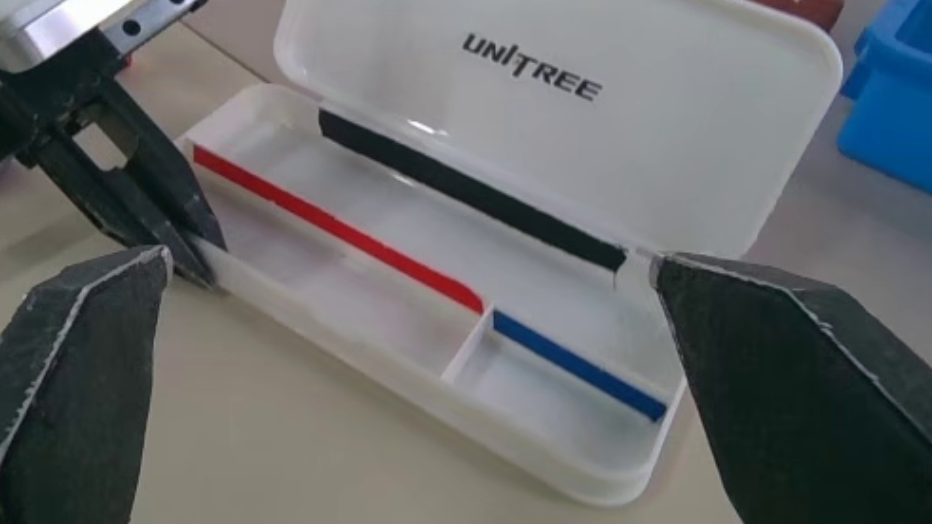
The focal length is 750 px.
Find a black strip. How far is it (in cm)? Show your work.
Location: (526, 219)
Endpoints: (319, 121), (621, 263)
Size in pixels = sqrt((621 - 319)**2 + (263 - 121)**2) = 334 px
Real size ~ 13.1 cm
Distance = focal length * real size / size in pixels = 750 * 13.1 / 334 = 29.4 cm
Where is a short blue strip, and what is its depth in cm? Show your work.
Location: (513, 331)
Endpoints: (494, 319), (663, 414)
Size in pixels = sqrt((663 - 494)**2 + (414 - 319)**2) = 194 px
Real size ~ 5.9 cm
Distance = focal length * real size / size in pixels = 750 * 5.9 / 194 = 22.8 cm
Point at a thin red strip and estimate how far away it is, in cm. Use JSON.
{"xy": [447, 285], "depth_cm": 26.2}
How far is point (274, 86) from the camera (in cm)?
33.7
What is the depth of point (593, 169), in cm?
26.5
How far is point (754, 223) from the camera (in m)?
0.24
